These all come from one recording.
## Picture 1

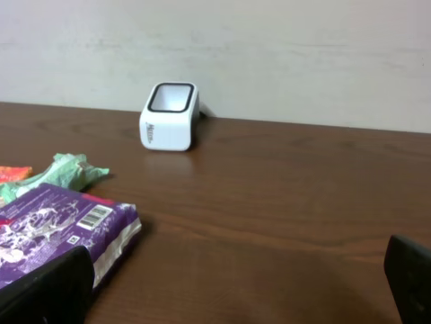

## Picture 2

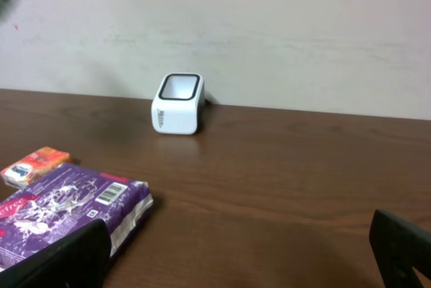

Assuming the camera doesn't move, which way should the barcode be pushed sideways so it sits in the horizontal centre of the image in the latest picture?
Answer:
right
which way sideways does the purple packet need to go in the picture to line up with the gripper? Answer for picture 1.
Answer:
right
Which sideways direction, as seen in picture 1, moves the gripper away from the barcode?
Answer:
right
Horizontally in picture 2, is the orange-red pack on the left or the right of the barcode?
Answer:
left
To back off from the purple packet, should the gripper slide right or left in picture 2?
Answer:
right
